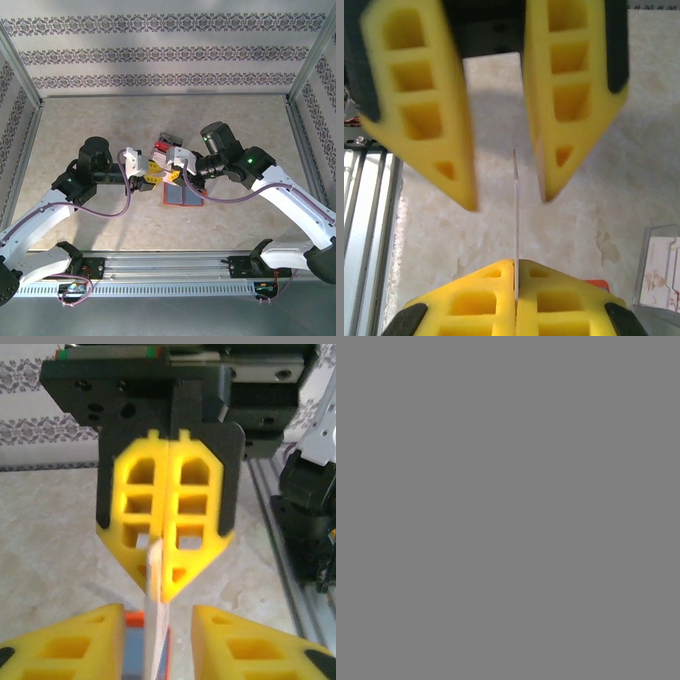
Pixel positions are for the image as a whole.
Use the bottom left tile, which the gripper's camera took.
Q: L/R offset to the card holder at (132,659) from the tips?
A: 1.2 inches left
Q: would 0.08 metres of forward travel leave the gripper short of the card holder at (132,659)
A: yes
